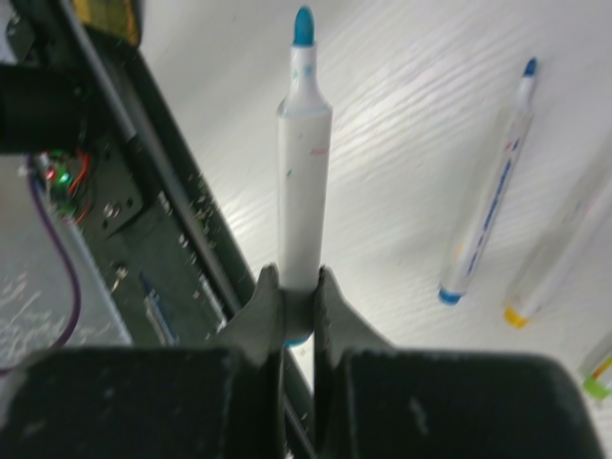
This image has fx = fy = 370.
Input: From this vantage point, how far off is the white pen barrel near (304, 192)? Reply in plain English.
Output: Approximately 0.094 meters.
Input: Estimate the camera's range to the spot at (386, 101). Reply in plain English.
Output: Close to 0.184 meters.
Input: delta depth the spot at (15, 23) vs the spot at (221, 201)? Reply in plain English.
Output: Roughly 0.052 meters farther from the camera.
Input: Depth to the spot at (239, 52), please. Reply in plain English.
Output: Approximately 0.219 meters.
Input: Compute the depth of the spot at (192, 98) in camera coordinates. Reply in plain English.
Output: Maybe 0.244 meters.
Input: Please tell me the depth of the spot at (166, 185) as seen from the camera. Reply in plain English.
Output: The depth is 0.276 meters.
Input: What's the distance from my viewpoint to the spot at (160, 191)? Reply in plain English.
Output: About 0.273 meters.
